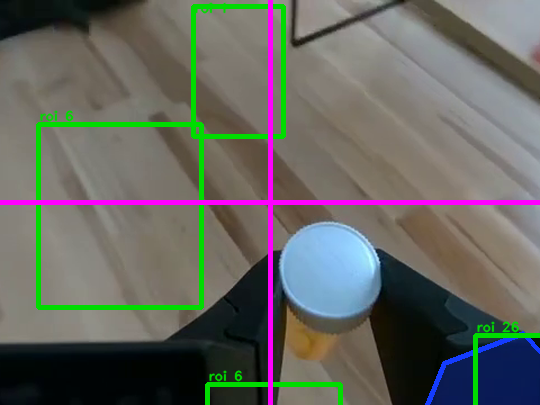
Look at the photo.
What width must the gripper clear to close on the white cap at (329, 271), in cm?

2.6 cm

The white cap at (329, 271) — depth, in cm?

9.1 cm

